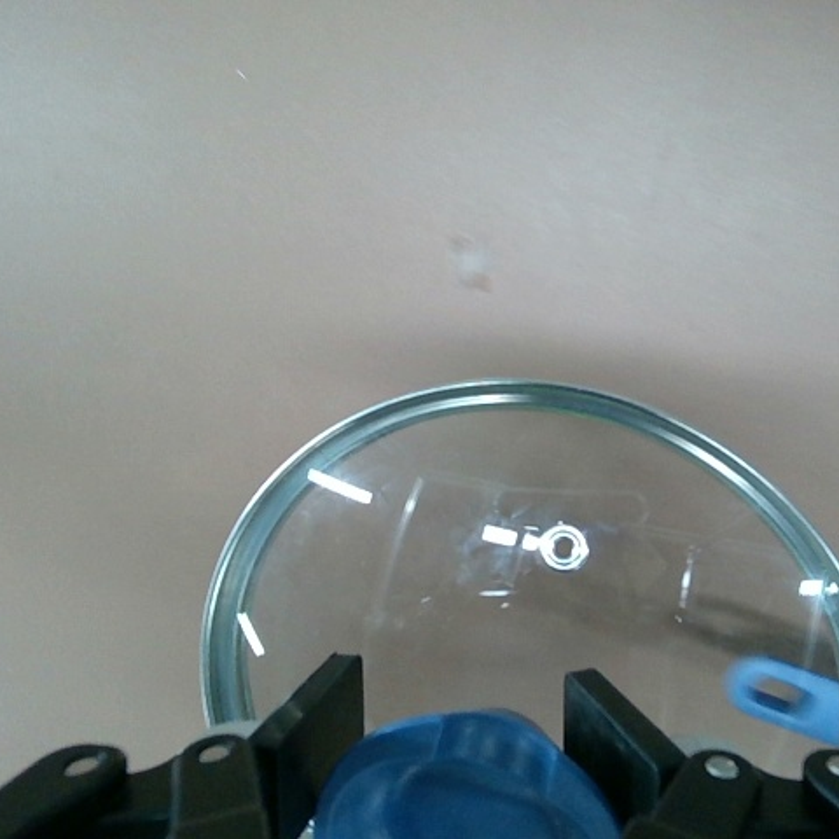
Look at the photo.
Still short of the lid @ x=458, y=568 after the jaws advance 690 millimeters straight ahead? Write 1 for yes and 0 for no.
0
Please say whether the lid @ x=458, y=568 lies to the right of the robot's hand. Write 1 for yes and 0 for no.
0
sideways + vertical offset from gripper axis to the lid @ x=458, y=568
25 millimeters left; 64 millimeters down
